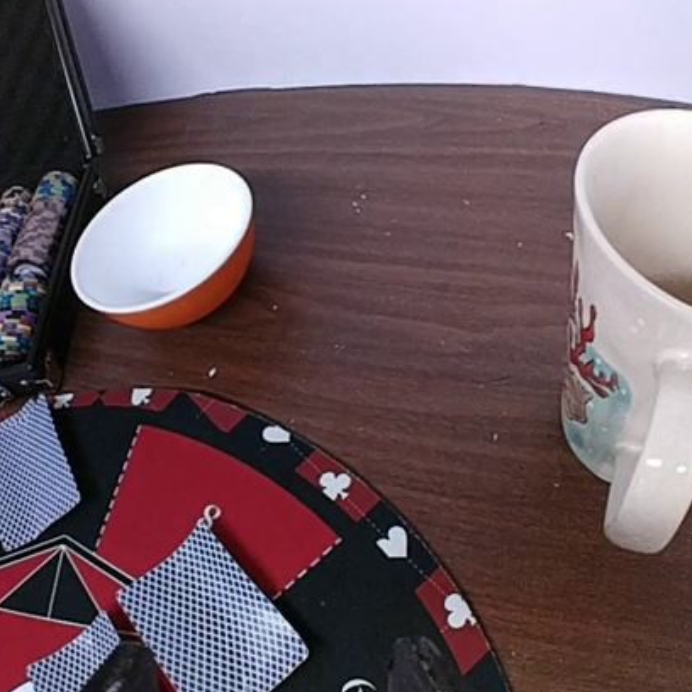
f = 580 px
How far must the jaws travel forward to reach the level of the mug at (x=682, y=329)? 5.0 cm.
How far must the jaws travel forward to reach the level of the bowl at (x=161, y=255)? 30.3 cm.
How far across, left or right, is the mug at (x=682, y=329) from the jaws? Right: 10.5 cm.
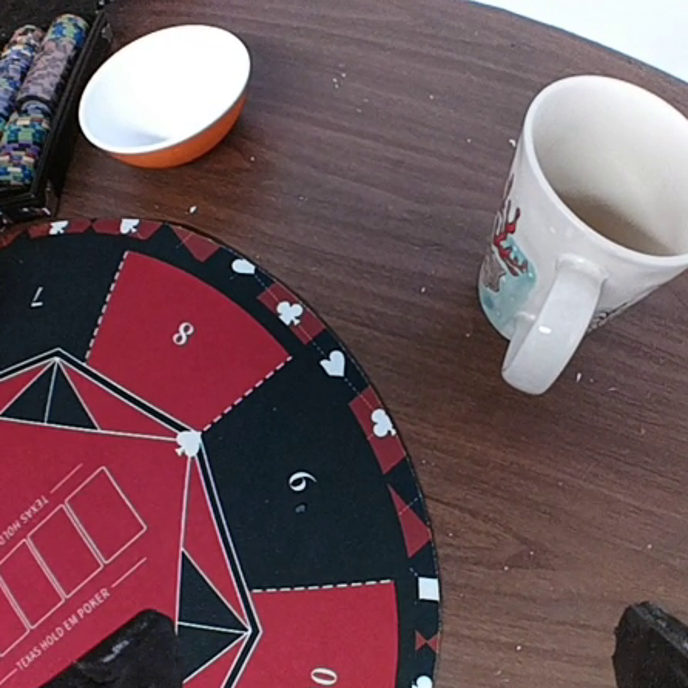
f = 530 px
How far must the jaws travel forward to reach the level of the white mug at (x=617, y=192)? 19.8 cm.
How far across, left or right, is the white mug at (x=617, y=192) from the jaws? Right: 11.7 cm.
